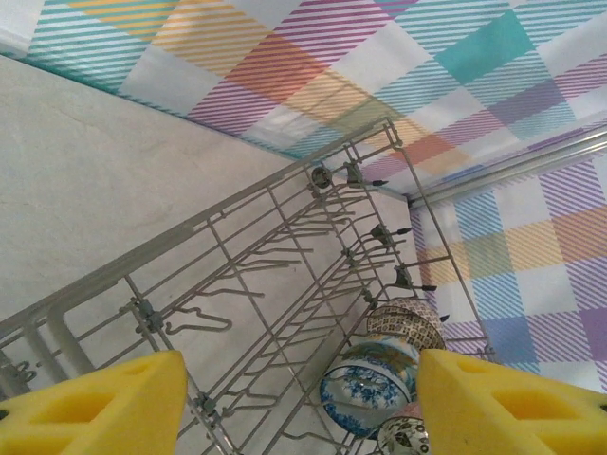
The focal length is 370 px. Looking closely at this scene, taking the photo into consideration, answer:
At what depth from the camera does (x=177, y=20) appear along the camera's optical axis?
0.351 meters

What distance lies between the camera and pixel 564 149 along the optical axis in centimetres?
69.0

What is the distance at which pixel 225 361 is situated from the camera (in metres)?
0.424

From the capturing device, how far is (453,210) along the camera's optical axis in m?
0.853

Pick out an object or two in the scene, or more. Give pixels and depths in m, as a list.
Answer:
- blue-and-white bowl [365,387]: 0.416 m

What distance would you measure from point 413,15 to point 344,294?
0.389 m

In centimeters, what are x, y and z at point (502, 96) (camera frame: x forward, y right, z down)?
(53.3, 29.5, -19.1)

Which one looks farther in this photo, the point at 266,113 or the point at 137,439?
the point at 266,113

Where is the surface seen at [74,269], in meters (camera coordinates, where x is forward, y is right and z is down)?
(0.340, -0.206, 0.038)

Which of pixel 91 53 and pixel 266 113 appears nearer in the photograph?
pixel 91 53

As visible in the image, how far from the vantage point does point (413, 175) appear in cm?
74.9

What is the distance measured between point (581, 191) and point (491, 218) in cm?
16.4

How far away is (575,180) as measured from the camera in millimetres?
694

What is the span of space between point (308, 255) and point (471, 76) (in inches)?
13.06

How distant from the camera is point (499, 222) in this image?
0.782 metres

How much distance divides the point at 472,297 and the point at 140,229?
2.287 ft

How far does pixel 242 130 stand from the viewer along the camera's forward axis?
1.777 feet

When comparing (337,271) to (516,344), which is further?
(516,344)
